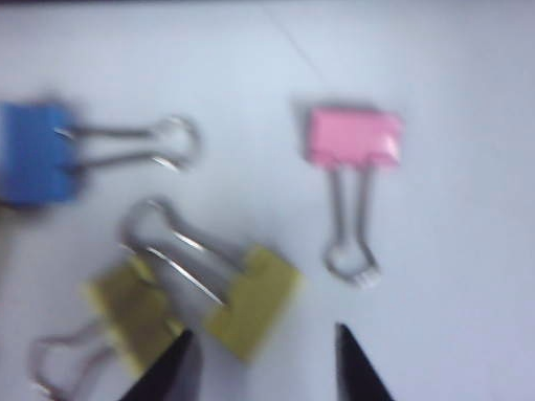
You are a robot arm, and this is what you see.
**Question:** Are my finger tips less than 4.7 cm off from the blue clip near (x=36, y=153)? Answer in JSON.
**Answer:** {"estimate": false}

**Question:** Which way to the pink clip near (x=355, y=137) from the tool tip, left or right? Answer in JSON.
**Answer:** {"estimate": "right"}

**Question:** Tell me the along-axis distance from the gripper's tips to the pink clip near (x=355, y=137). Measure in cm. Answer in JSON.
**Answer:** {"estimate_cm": 5.6}

